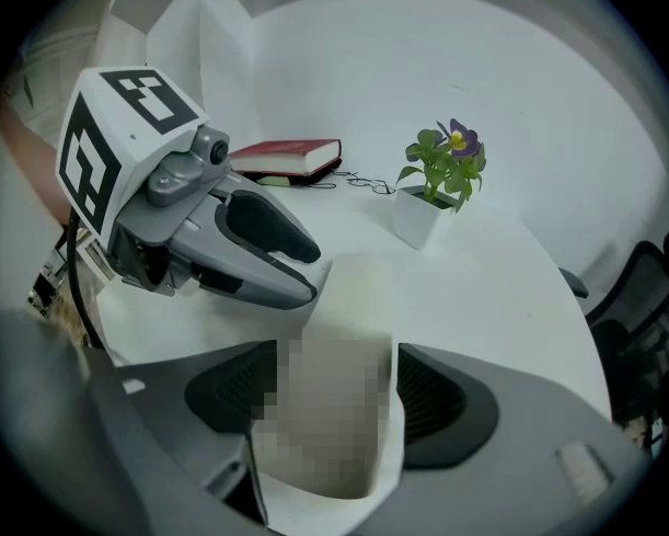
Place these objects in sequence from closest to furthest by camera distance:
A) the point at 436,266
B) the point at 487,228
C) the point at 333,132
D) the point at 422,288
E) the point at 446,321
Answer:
the point at 446,321 < the point at 422,288 < the point at 436,266 < the point at 487,228 < the point at 333,132

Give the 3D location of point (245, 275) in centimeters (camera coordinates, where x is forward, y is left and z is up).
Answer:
(8.5, 4.9, -0.4)

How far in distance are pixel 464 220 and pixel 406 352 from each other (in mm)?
325

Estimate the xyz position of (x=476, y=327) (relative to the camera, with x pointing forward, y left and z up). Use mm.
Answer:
(126, -138, -58)

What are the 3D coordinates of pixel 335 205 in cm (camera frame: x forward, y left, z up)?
(30.1, -0.2, 11.8)

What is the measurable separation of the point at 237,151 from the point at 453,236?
543 millimetres

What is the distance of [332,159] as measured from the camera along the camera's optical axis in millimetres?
372

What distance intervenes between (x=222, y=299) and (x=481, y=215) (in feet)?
1.629

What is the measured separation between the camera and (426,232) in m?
0.178

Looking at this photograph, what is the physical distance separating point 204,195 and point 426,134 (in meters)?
0.225

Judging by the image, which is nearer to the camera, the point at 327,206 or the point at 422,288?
the point at 422,288

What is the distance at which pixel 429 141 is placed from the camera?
0.463 feet

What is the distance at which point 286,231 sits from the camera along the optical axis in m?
0.148

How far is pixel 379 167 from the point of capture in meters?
0.396

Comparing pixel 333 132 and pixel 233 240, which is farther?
pixel 333 132

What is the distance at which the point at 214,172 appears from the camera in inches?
3.64

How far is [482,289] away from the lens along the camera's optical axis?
0.156 m

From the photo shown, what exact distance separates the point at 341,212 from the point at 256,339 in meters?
0.234

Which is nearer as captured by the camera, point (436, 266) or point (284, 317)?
point (284, 317)

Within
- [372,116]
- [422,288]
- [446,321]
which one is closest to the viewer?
[446,321]

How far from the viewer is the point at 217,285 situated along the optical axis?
0.281ft

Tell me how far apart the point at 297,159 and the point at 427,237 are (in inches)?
11.17

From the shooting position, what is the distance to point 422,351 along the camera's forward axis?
70mm
